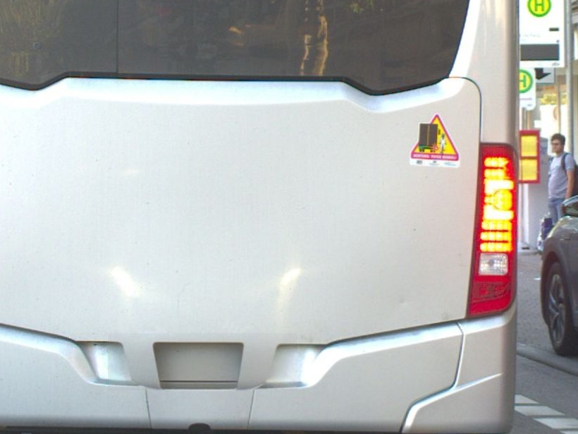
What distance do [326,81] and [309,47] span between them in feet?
0.47

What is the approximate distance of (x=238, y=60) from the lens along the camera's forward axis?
30.1 feet

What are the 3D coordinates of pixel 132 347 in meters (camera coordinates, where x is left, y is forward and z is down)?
(0.59, 9.21, 0.49)

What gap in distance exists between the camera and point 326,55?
30.2 feet

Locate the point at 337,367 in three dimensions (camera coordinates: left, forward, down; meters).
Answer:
(-0.19, 9.22, 0.57)

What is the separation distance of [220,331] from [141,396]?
0.39 meters

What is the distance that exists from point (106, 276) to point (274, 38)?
3.63 ft

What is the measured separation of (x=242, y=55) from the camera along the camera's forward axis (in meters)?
9.21

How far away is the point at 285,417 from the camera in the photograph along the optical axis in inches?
363

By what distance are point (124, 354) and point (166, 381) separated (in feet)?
0.63

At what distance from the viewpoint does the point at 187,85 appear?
9233 mm

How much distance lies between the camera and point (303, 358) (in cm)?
923

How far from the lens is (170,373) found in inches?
362

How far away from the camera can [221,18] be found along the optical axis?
9.20 m

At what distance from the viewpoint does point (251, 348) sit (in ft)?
30.3

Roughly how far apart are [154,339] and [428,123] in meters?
1.33

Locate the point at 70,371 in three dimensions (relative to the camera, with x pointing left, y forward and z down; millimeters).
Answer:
(831, 9208, 584)

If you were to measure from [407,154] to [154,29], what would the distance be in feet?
3.52
